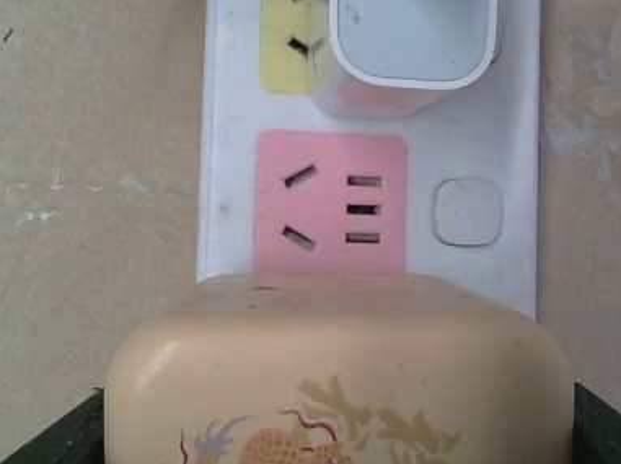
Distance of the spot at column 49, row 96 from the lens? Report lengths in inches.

About 6.9 in

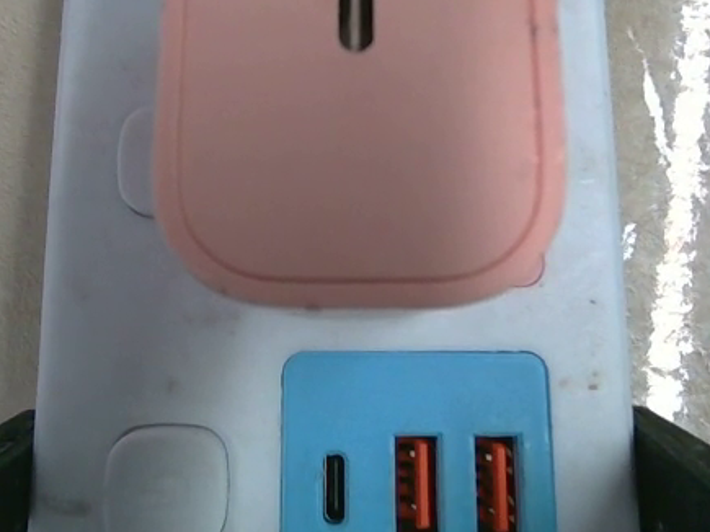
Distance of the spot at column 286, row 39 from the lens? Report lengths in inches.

About 2.1 in

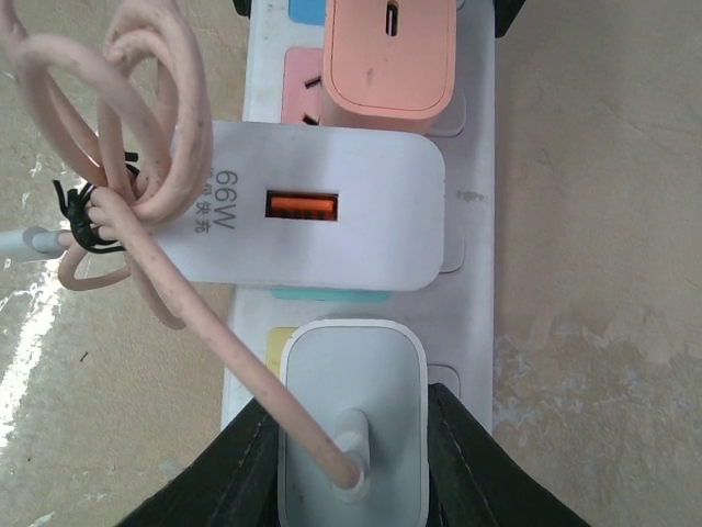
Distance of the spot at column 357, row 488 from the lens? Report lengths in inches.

About 2.7 in

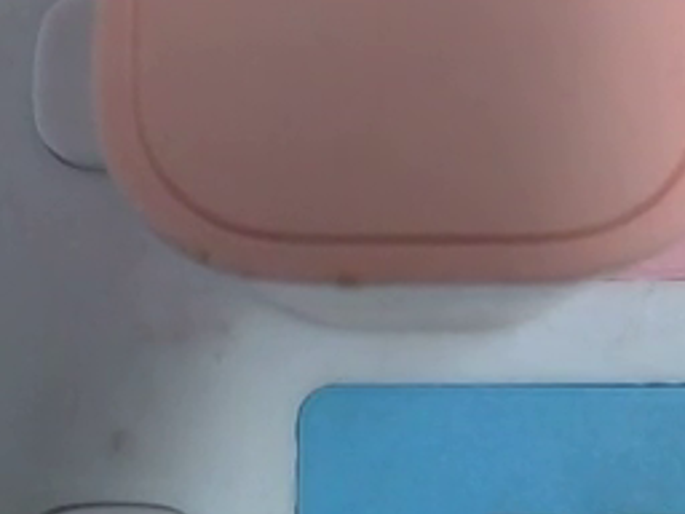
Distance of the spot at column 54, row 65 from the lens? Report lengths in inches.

About 3.4 in

